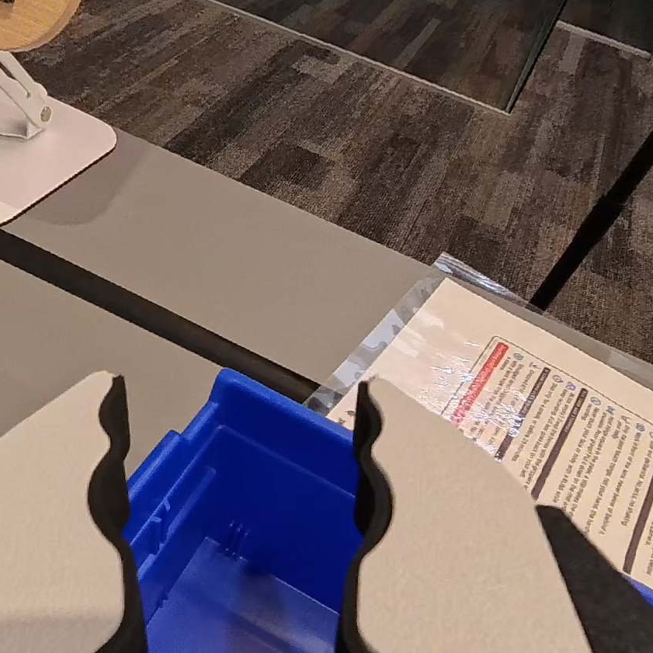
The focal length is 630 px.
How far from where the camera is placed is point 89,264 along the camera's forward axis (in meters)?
0.393

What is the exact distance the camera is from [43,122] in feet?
1.525

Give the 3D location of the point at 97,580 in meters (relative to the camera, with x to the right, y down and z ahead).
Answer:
(-0.029, 0.032, 0.070)

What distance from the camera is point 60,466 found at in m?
0.090

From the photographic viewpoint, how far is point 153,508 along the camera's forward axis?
20.0 cm

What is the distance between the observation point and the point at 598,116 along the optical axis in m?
2.882

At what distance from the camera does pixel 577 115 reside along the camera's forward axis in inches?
111.38

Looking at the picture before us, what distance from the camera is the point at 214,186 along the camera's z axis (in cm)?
49.3

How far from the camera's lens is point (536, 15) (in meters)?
3.666

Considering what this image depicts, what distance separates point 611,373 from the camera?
0.455 m
